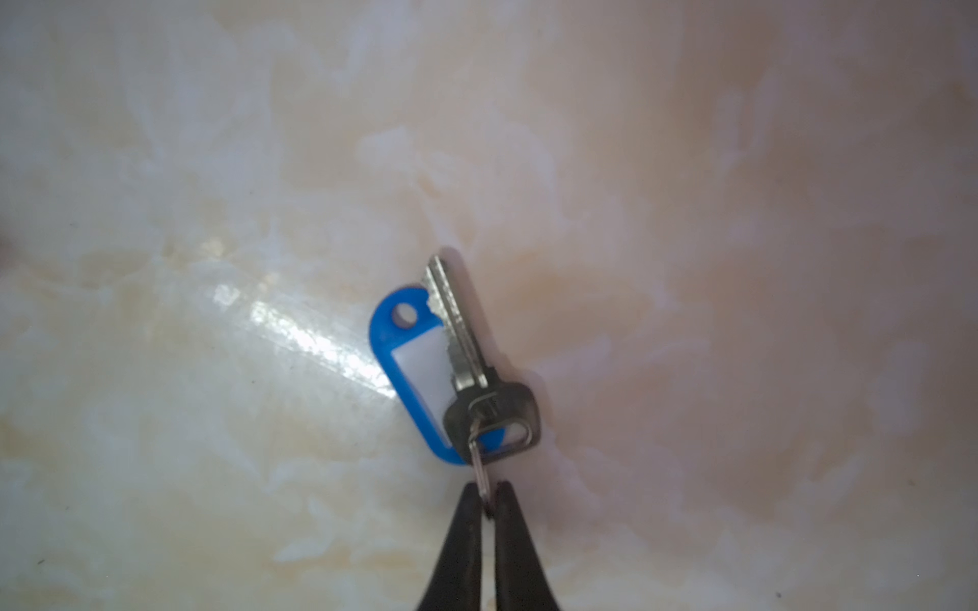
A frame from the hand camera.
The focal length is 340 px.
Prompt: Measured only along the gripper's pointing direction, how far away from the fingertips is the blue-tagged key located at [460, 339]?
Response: 1 cm.

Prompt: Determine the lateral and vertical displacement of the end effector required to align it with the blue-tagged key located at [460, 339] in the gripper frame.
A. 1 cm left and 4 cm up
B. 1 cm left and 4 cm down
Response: A

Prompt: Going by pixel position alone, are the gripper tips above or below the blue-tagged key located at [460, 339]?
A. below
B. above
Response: A

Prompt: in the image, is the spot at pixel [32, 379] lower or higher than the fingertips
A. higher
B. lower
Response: A

